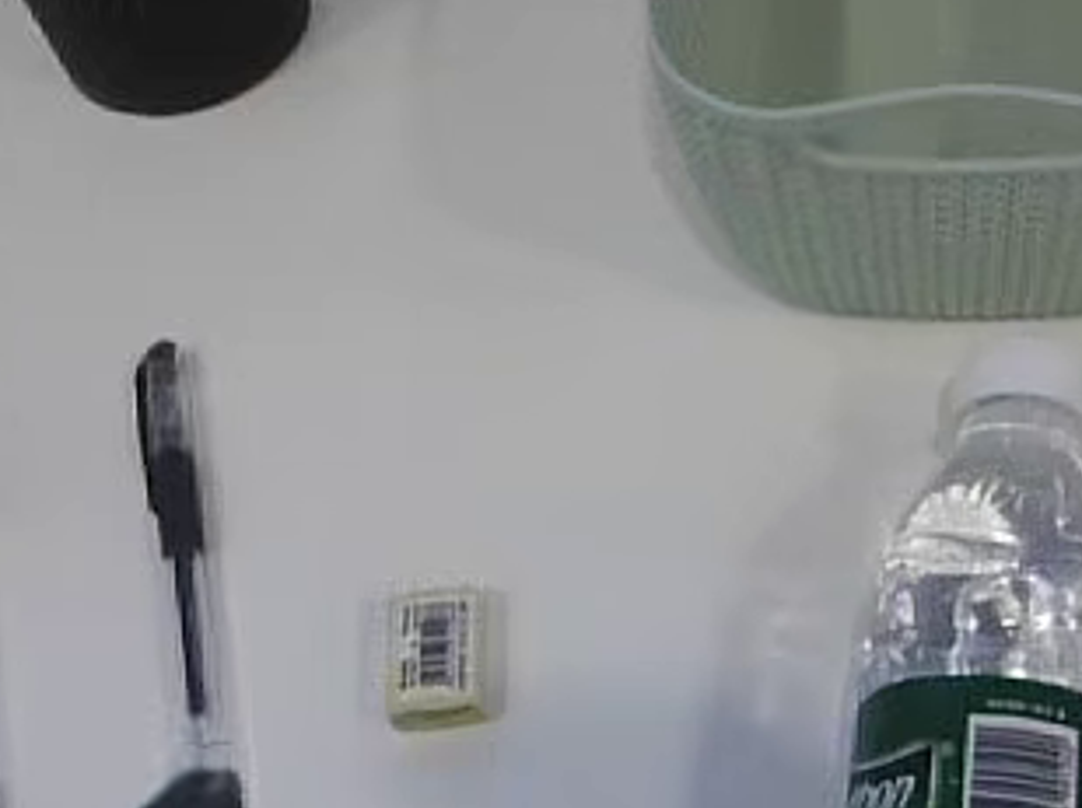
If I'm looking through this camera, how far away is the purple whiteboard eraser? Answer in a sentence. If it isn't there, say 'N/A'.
N/A
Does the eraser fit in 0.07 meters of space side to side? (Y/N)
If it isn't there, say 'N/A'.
Y.
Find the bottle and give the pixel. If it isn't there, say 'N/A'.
<996, 802>
